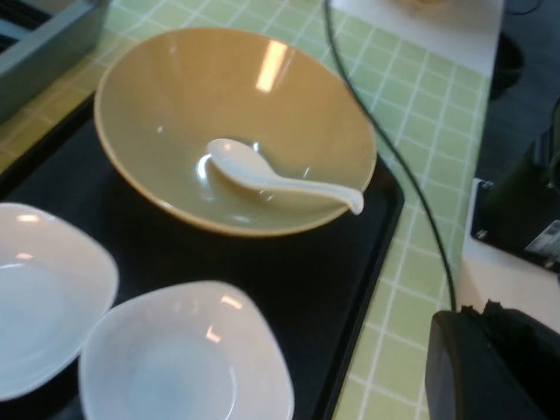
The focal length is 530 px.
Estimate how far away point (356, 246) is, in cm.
46.5
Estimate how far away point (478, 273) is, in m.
0.499
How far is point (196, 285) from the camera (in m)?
0.371
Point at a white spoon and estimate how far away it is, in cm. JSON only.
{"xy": [237, 159], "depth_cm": 46.0}
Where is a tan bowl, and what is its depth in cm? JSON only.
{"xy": [208, 83], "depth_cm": 48.5}
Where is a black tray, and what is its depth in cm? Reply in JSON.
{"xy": [307, 273], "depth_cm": 43.6}
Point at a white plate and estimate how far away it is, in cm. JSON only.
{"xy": [11, 277], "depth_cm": 36.7}
